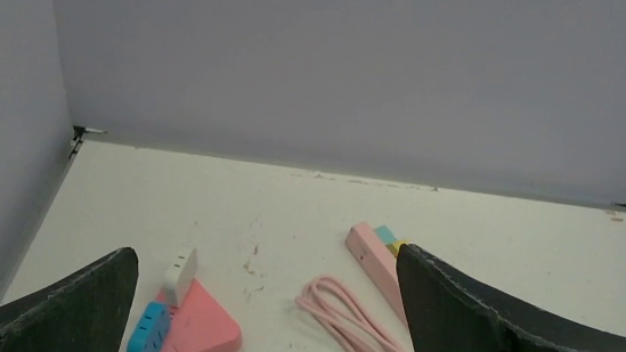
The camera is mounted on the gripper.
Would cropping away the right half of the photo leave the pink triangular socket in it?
Yes.
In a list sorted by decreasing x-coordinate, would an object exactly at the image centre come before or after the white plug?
Before.
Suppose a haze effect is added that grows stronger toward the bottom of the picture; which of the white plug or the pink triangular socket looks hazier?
The pink triangular socket.
